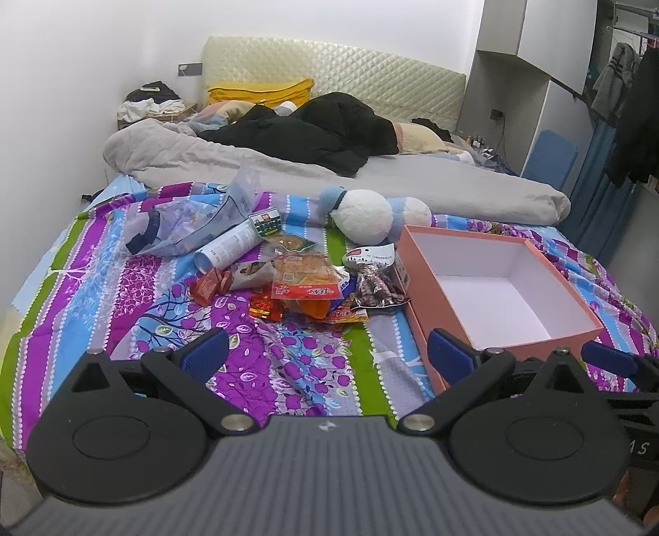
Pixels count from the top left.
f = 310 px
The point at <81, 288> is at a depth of 40.6 centimeters.
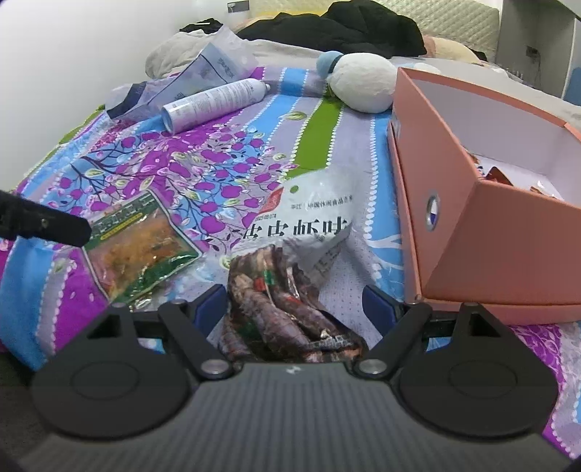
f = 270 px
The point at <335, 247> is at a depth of 15.2 centimeters.
